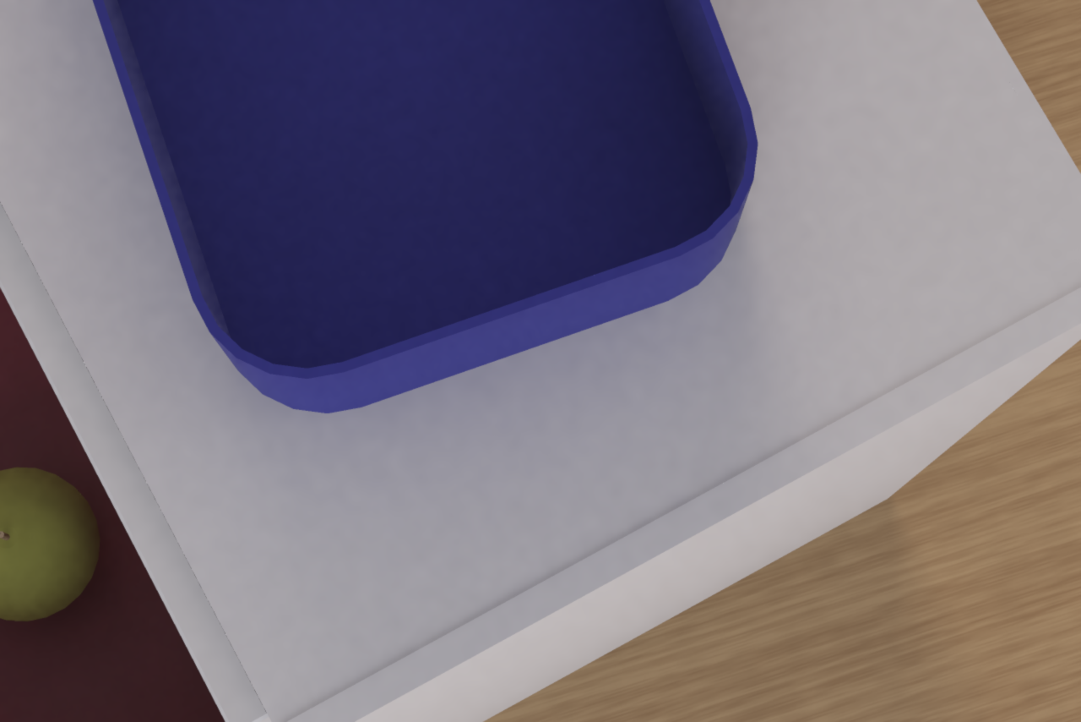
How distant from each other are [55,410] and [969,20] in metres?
0.456

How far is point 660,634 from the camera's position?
3.773 ft

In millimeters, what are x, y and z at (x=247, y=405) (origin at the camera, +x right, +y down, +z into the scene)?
(-80, 12, 668)

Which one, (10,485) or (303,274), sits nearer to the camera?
(303,274)

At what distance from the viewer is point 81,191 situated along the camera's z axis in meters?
0.678

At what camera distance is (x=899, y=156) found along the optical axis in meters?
0.680

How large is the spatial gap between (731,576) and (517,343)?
1.392ft

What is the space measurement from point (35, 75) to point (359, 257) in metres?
0.106

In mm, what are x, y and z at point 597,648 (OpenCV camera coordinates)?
(24, 123, 1041)

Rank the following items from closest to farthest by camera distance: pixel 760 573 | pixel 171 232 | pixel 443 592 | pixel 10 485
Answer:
1. pixel 171 232
2. pixel 443 592
3. pixel 10 485
4. pixel 760 573

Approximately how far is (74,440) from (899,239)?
0.432 metres

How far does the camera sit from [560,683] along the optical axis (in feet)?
3.760

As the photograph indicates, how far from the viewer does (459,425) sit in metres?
0.667

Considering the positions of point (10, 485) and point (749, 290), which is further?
point (10, 485)

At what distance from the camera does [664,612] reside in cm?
104.7

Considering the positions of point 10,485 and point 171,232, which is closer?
point 171,232

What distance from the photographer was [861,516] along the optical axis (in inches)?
45.64

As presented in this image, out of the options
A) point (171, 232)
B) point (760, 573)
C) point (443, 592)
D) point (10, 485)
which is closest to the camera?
point (171, 232)

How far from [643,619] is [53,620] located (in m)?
0.239

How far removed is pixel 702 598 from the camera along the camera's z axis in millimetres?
1120

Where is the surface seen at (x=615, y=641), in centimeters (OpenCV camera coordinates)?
(3.3, 12.2, 106.4)

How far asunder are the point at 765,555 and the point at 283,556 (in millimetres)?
410

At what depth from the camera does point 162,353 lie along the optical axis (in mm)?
671
